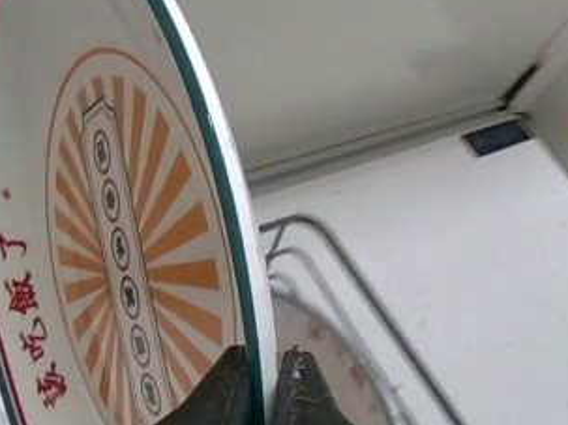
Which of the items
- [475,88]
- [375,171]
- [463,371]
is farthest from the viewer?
[475,88]

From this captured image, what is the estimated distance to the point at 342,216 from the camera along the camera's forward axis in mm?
712

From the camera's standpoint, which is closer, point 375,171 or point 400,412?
point 400,412

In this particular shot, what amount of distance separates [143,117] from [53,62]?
33 millimetres

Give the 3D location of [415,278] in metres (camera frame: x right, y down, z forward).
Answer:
(0.125, 0.063, 0.699)

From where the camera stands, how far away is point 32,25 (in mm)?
165

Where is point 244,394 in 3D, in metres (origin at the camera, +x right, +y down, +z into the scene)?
(-0.006, 0.029, 0.114)

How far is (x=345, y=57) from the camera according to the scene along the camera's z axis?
640 mm

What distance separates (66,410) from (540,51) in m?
0.794

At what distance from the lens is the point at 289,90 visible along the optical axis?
633mm

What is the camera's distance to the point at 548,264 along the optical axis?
77.4 centimetres

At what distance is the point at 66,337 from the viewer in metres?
0.195

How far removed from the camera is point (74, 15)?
0.154 m

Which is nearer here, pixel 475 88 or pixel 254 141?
pixel 254 141

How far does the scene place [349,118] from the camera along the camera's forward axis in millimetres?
744

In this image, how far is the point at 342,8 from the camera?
1.887ft

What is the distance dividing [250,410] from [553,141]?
0.892m

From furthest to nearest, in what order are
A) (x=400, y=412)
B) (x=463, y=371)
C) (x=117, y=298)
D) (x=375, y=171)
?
1. (x=375, y=171)
2. (x=463, y=371)
3. (x=400, y=412)
4. (x=117, y=298)

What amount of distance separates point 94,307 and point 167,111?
0.216ft

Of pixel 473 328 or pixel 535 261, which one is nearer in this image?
pixel 473 328

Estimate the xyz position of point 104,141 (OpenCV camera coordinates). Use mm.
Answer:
(-38, -15, 159)

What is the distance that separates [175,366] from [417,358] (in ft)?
1.692

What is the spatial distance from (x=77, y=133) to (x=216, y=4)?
344 mm
